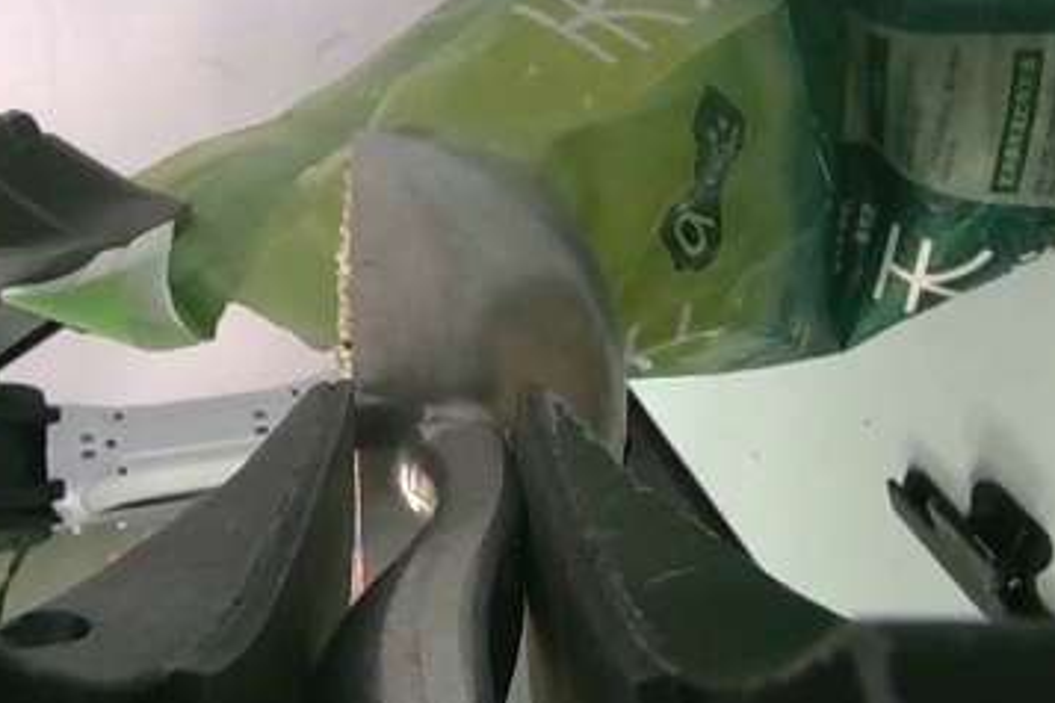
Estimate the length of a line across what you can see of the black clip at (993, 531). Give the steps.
Real span ≈ 3.3 cm
Endpoints: (949, 572), (1021, 506)
Apparent span = √((1021 − 949)² + (572 − 506)²) = 98 px
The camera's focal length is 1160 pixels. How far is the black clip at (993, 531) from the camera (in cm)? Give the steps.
Distance from the camera = focal length × real span ÷ apparent span = 1160 × 3.3 ÷ 98 = 39.1 cm
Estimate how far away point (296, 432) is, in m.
0.117
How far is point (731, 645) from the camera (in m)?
0.039
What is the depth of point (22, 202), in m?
0.346
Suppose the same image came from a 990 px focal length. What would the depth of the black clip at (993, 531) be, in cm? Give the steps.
Distance from the camera = focal length × real span ÷ apparent span = 990 × 3.3 ÷ 98 = 33.3 cm
